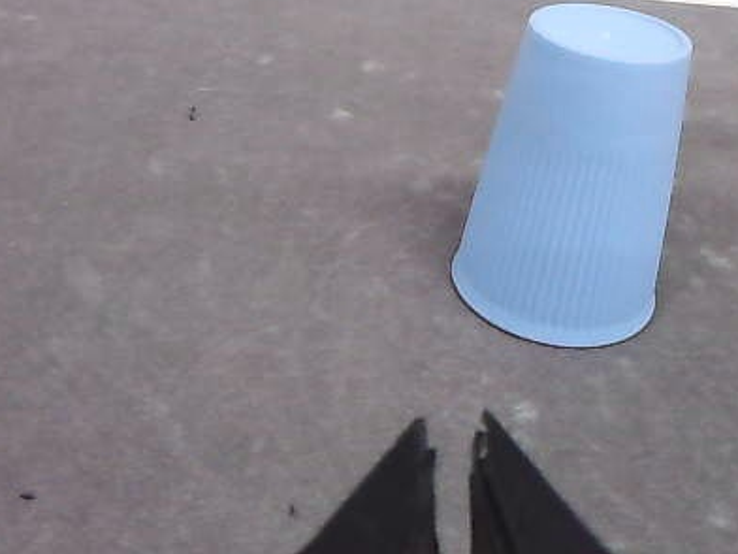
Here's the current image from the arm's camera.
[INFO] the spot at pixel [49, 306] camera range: 0.323 m
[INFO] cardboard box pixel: Not in frame
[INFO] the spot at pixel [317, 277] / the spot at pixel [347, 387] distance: 0.064 m
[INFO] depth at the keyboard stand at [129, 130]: Not in frame
